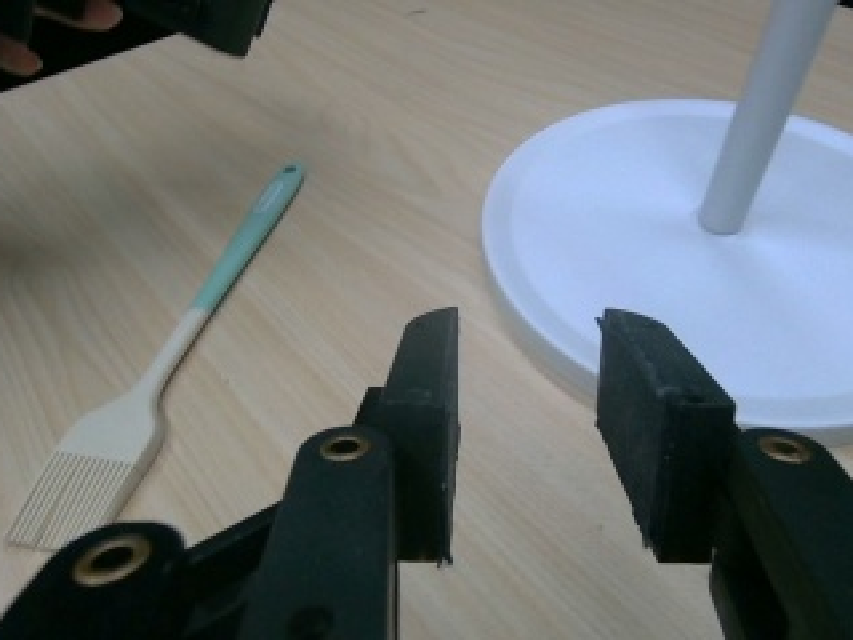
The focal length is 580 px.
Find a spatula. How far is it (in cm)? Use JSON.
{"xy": [107, 449], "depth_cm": 19.4}
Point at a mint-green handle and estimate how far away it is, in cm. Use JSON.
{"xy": [273, 204], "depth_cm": 27.8}
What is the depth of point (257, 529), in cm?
6.7
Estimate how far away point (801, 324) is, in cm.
21.3
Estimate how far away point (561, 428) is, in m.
0.20
